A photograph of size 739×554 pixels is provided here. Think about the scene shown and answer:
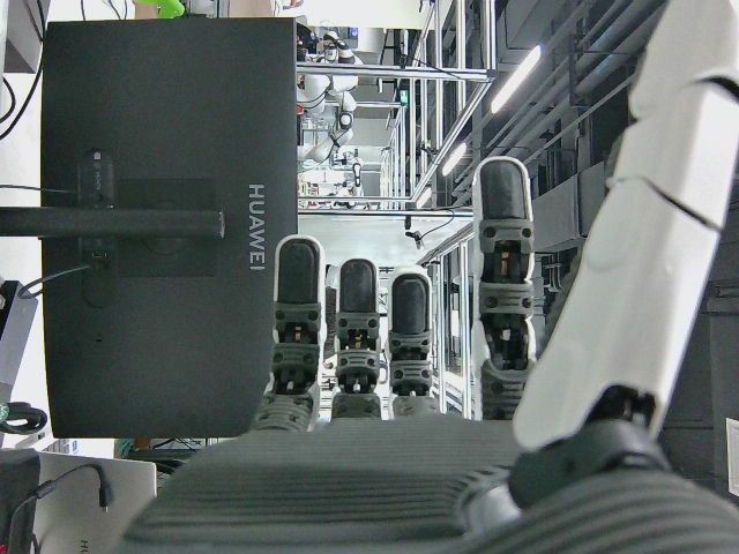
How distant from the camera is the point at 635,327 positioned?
86 mm

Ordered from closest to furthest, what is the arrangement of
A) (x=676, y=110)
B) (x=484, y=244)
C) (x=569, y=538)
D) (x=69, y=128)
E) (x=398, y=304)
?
1. (x=569, y=538)
2. (x=676, y=110)
3. (x=484, y=244)
4. (x=398, y=304)
5. (x=69, y=128)

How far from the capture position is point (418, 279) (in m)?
0.23

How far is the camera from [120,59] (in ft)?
2.18

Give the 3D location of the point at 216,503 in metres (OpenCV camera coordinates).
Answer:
(-0.026, 0.038, 0.091)

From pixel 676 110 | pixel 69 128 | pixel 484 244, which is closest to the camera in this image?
pixel 676 110

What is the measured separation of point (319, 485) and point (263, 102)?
638 mm

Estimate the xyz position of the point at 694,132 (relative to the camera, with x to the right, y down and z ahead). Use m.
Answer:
(0.054, -0.025, 0.089)

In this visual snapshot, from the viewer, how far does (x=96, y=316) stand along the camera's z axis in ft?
2.17

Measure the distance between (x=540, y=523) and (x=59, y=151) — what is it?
737 millimetres

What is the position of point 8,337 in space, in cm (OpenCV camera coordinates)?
(-47.7, 7.5, 70.3)

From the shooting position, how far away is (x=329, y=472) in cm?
9.6

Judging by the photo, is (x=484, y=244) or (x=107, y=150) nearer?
(x=484, y=244)

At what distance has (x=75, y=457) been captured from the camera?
2.445 feet

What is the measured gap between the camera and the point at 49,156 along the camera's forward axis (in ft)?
2.14

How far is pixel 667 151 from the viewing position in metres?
0.09

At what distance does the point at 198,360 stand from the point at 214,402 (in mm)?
55

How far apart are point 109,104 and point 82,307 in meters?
0.25

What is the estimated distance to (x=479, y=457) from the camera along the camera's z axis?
11.2 centimetres

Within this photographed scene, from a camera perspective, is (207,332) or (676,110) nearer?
(676,110)

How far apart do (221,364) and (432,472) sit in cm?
60.2

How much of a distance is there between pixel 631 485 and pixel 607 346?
2.3 cm

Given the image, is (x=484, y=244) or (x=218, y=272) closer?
(x=484, y=244)
